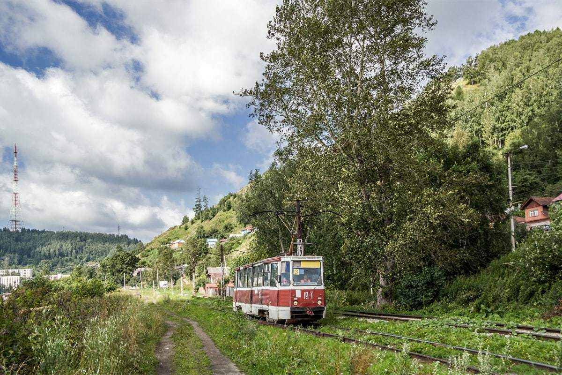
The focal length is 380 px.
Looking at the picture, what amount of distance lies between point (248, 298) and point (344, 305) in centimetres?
766

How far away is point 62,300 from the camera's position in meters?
13.8

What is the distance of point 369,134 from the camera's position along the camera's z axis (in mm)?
22734

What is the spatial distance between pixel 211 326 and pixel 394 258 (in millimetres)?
11656

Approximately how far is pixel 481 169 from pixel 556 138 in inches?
1823

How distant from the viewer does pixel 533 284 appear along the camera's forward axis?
17594 mm

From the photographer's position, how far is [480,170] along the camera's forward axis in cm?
3077

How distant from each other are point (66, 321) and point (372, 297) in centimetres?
2157

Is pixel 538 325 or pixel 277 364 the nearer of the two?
pixel 277 364

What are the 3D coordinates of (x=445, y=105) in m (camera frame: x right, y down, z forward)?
(10.52, -5.22, 24.56)

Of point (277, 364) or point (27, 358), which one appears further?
point (277, 364)

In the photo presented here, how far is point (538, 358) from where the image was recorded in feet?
28.7

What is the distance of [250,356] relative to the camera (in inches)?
476

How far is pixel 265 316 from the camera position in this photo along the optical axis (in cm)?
2089

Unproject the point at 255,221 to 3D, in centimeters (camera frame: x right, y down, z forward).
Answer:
(-305, 406, 4594)

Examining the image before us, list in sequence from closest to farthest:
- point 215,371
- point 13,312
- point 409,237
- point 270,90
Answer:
point 13,312 → point 215,371 → point 409,237 → point 270,90

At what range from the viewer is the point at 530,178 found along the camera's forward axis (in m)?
61.2

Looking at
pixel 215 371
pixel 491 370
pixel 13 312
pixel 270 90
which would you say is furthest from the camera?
pixel 270 90

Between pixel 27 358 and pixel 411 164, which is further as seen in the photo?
pixel 411 164

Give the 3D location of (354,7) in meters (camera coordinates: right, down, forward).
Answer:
(4.64, -11.32, 24.16)

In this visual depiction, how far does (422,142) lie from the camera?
2425cm

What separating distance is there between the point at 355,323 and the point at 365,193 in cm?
901

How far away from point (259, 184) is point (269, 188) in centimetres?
165
